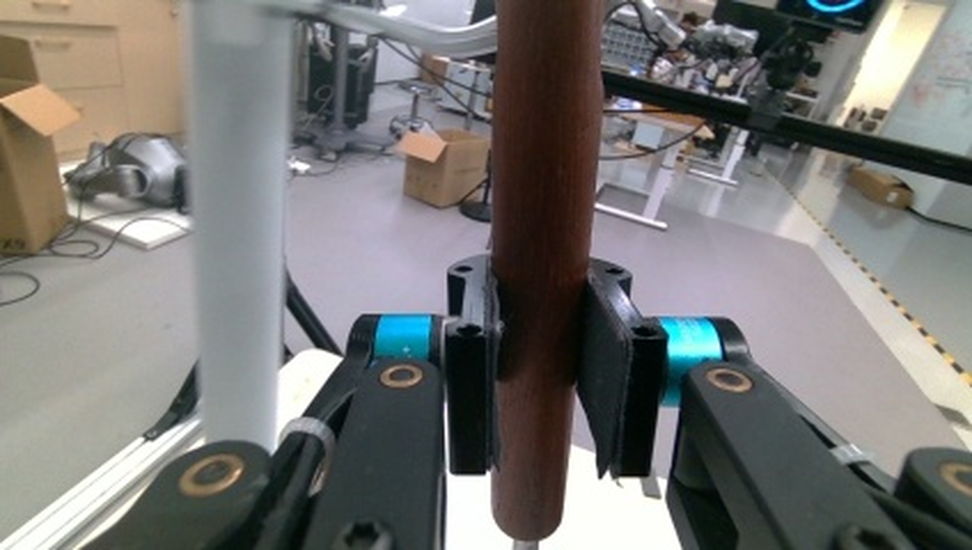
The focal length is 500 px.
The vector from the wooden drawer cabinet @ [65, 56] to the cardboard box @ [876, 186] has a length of 684 cm.
